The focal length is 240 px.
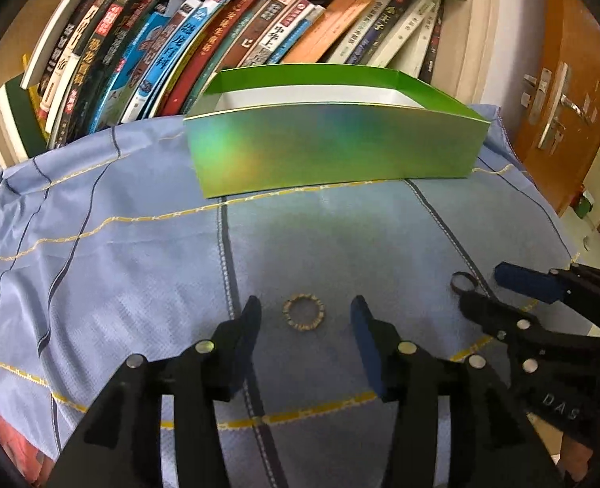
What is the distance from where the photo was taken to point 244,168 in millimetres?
175

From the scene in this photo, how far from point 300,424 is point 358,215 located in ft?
0.48

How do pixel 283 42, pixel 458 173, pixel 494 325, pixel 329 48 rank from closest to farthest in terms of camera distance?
pixel 494 325
pixel 458 173
pixel 283 42
pixel 329 48

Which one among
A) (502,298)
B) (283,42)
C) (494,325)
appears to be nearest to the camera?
(494,325)

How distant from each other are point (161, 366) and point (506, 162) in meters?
0.42

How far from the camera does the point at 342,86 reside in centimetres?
30.6

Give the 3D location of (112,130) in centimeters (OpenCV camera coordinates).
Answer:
(-27.3, -16.2, 24.5)

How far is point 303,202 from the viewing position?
18.8 centimetres

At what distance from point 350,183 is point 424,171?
0.253ft

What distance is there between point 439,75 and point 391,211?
0.34 meters

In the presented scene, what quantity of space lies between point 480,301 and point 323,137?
0.15 m

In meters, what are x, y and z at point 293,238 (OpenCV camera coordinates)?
(-0.004, -0.004, 0.165)

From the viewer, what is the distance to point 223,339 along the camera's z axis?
8.4 cm

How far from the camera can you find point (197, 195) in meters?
0.20

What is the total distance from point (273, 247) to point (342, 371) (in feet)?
0.29

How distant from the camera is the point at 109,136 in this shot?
0.803 feet

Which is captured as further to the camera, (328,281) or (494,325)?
(328,281)

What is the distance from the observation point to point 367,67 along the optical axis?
0.28 meters

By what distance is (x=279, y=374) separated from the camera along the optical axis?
10.9 cm

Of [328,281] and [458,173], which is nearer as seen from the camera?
[328,281]

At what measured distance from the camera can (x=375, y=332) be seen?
3.38 inches

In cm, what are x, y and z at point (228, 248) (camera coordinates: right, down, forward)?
(-4.8, 0.3, 15.9)

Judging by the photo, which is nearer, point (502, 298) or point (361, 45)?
point (502, 298)
